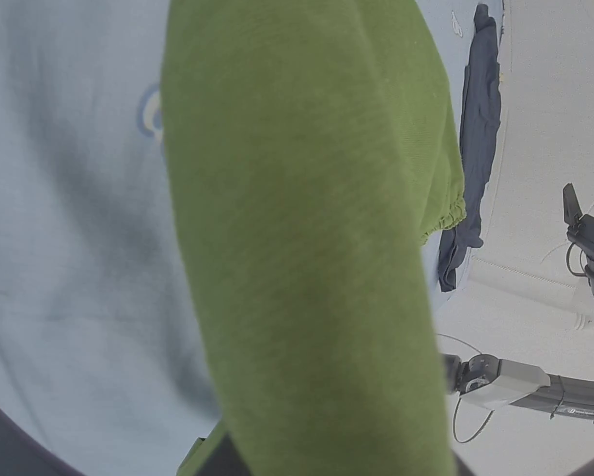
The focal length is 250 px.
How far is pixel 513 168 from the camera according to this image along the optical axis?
61.4 cm

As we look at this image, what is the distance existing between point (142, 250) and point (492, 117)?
33.35 inches

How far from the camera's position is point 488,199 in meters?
0.686

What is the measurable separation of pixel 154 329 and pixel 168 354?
0.020 meters

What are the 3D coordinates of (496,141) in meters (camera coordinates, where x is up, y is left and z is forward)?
(0.308, -0.672, 0.644)

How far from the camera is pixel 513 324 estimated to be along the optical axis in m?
0.630

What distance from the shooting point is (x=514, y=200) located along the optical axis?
0.620 m

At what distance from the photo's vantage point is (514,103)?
22.65 inches

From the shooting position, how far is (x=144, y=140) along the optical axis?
91mm

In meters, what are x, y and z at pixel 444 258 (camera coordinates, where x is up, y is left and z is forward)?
(-0.047, -0.286, 0.444)

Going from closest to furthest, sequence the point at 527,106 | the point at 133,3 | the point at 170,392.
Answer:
the point at 133,3 → the point at 170,392 → the point at 527,106

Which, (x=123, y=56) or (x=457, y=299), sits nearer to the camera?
(x=123, y=56)

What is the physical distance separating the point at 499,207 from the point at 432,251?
506 millimetres

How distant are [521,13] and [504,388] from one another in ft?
3.961

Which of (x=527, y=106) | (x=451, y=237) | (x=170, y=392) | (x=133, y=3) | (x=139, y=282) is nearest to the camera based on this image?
(x=133, y=3)

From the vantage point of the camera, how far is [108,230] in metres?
0.093

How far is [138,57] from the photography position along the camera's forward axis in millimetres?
76

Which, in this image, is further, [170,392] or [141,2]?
[170,392]

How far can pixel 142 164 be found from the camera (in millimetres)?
94

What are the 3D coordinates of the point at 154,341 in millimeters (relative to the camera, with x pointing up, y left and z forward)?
(-55, 75, 122)

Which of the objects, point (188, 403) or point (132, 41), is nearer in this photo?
point (132, 41)

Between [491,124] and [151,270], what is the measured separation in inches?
32.94

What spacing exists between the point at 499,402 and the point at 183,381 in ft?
1.661
